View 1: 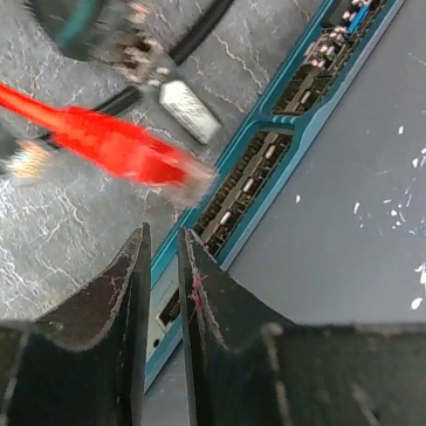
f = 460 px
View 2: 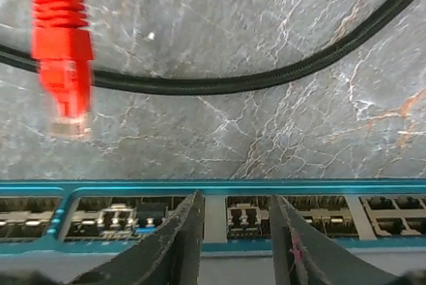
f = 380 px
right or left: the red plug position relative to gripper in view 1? left
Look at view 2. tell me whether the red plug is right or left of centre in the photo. left
